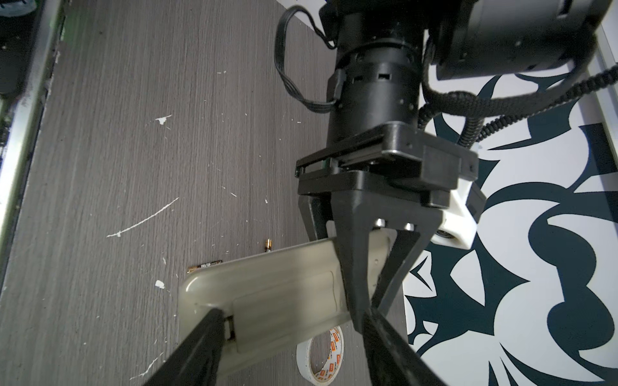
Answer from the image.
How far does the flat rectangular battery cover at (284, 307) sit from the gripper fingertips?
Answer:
~0.015 metres
